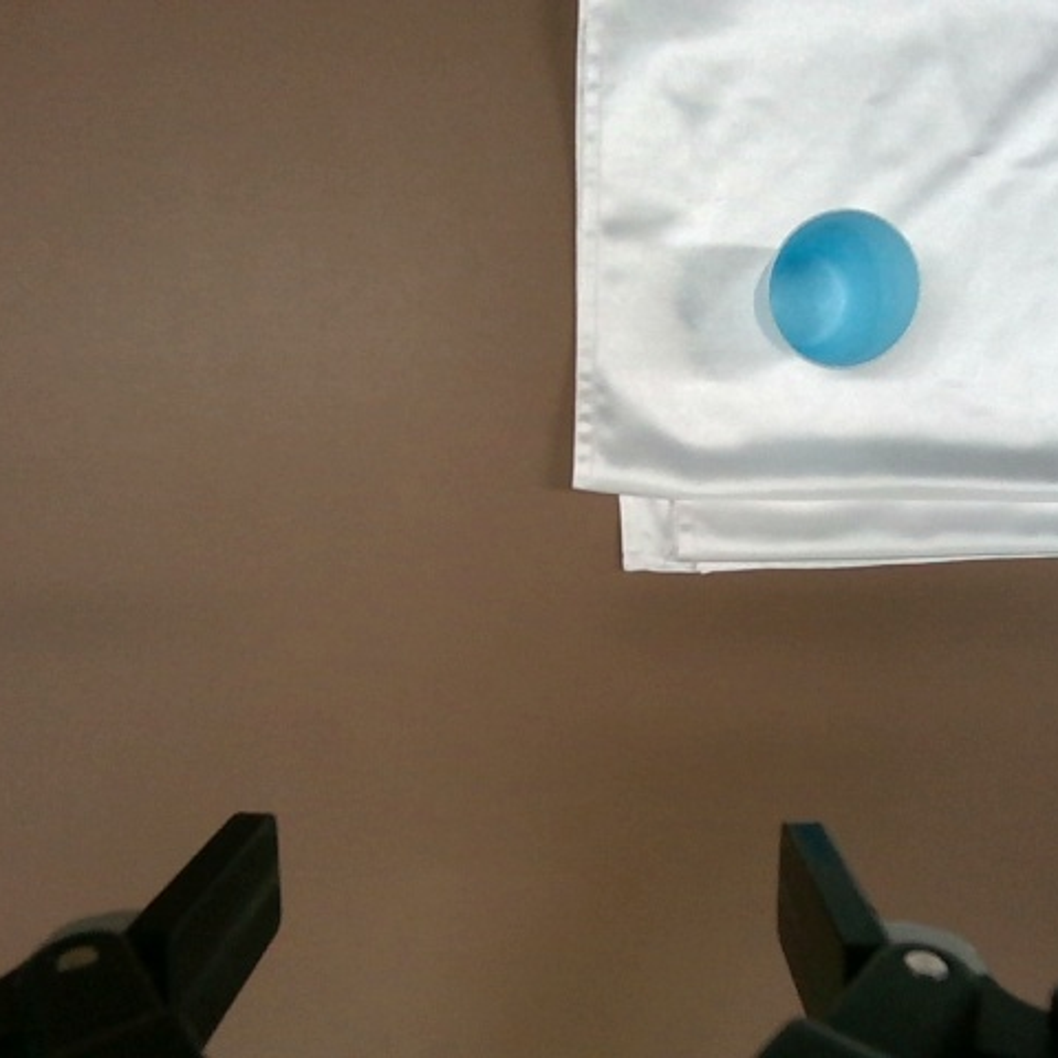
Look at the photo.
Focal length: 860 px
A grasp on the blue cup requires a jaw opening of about 0.075 m.
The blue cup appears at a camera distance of 0.437 m.
